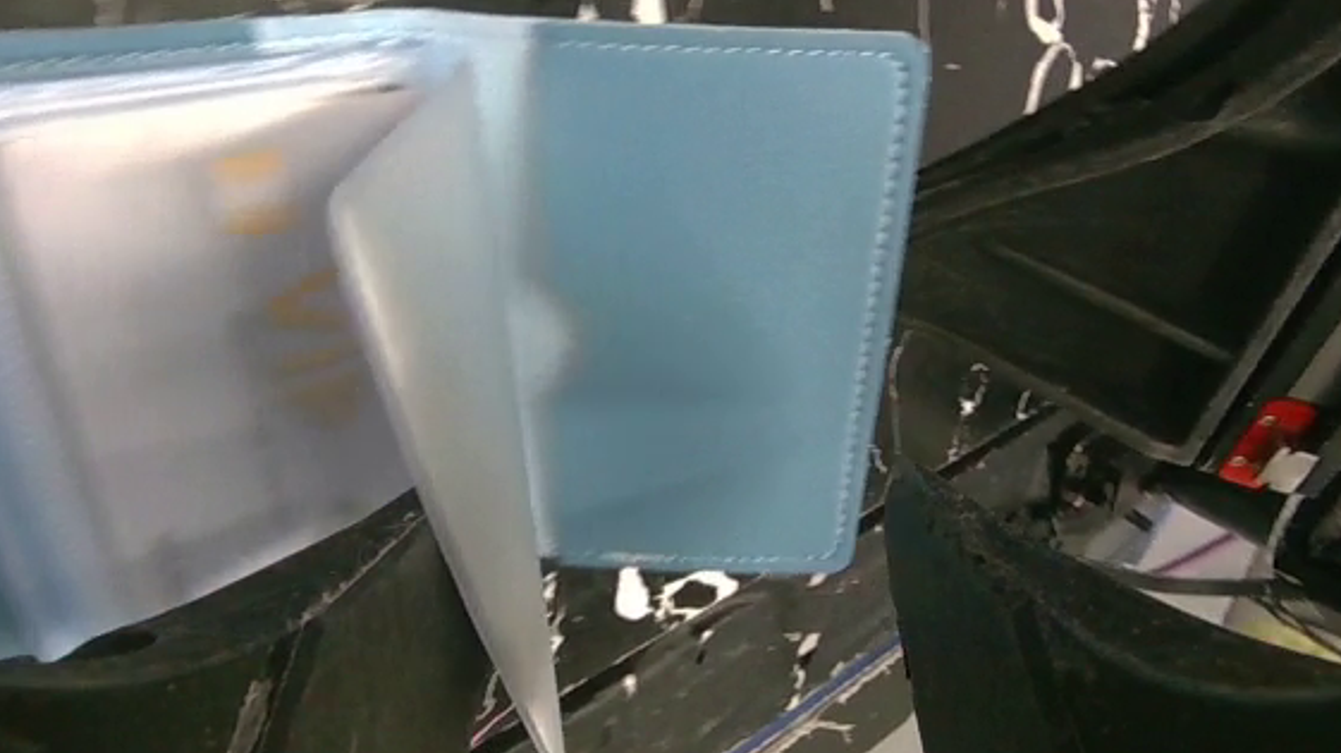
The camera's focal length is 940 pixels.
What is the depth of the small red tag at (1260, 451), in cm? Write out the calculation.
Physical span ≈ 1.9 cm
Opposite edges: (1237, 484), (1299, 399)
Apparent span = √((1299 - 1237)² + (484 - 399)²) = 105 px
Distance = focal length · physical span / apparent span = 940 · 1.9 / 105 = 17.0 cm
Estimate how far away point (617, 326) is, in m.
0.16
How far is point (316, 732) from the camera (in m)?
0.08
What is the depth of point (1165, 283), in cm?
16.3
